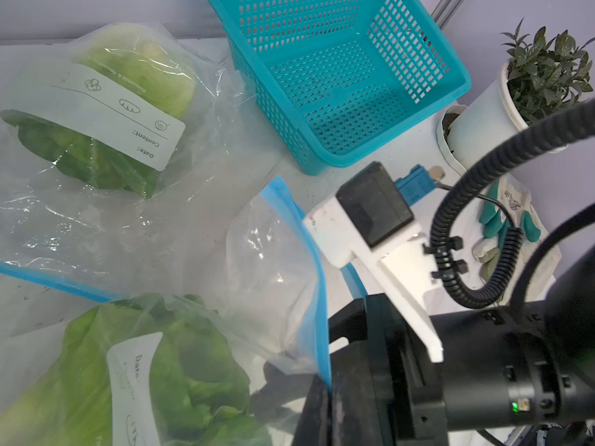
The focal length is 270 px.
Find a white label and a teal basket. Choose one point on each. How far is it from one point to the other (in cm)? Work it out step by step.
White label: pixel (63, 93), depth ~ 22.2 cm
Teal basket: pixel (352, 65), depth ~ 50.6 cm
Difference in the image plane ~ 31.5 cm
Depth difference = 50.6 - 22.2 = 28.4 cm
Total distance = sqrt(difference in the image plane**2 + depth difference**2) = sqrt(31.5**2 + 28.4**2) = 42.4 cm
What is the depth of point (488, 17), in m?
0.563
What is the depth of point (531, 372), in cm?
13.1
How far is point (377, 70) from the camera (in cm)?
52.8
